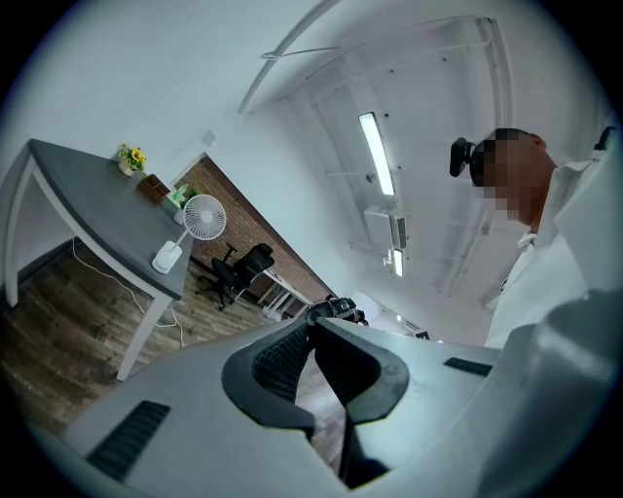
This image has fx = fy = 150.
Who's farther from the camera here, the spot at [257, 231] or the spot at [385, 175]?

spot at [257, 231]

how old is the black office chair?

Can't tell the chair's age from a photo.

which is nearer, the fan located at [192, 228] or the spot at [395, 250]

fan located at [192, 228]

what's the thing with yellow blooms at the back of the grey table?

It's a small pot of yellow flowers.

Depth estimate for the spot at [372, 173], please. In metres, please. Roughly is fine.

2.1

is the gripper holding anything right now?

No, there's nothing visible between its black jaws.

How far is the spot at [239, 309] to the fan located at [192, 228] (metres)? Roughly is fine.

2.3

